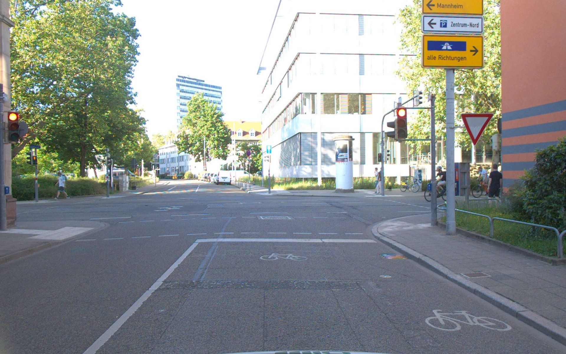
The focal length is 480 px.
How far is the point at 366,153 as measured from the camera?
4798 cm

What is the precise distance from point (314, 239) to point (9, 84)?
10.4 metres

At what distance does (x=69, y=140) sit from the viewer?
45.2 m

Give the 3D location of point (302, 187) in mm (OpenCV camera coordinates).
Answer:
(1290, 1122, 40838)

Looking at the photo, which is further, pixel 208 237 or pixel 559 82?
pixel 559 82

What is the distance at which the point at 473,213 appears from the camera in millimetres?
12631

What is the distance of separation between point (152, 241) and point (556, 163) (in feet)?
29.7

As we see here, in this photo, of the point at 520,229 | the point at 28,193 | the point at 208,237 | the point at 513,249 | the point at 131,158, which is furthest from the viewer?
the point at 131,158

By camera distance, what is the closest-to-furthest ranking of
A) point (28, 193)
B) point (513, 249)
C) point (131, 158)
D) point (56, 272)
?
point (56, 272)
point (513, 249)
point (28, 193)
point (131, 158)

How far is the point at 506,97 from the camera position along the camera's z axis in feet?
56.1

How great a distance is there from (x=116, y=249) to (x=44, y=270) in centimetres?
221

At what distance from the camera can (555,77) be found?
14548 mm

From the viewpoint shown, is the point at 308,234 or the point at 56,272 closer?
the point at 56,272

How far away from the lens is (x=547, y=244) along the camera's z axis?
8382mm

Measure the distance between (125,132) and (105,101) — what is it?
835cm

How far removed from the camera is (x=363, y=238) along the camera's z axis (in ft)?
38.2

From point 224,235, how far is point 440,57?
6.64 metres

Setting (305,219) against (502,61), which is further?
(502,61)

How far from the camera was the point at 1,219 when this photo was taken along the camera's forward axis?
1377 centimetres

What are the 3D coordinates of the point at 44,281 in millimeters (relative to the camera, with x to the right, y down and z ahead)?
(-3811, 1601, 7454)

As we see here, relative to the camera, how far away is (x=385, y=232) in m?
12.9

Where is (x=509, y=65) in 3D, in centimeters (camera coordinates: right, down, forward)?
(787, -366, 1686)

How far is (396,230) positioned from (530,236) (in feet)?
13.5
